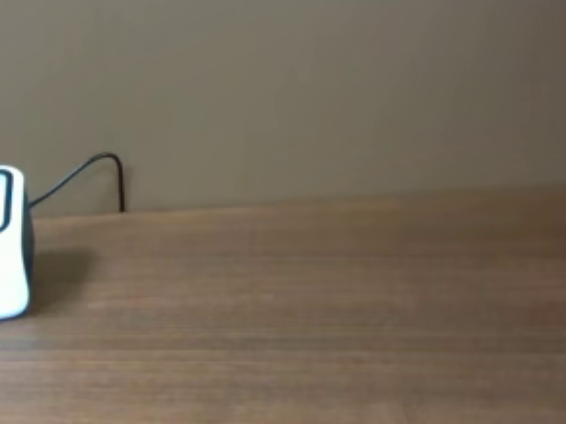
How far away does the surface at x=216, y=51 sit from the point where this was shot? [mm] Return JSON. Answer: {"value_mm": 563}
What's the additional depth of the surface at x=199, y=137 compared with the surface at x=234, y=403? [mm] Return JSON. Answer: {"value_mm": 227}
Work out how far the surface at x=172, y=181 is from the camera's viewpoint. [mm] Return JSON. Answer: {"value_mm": 616}
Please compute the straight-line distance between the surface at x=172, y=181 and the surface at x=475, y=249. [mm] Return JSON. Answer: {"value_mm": 274}
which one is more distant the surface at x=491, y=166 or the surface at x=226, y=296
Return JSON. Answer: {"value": "surface at x=491, y=166"}
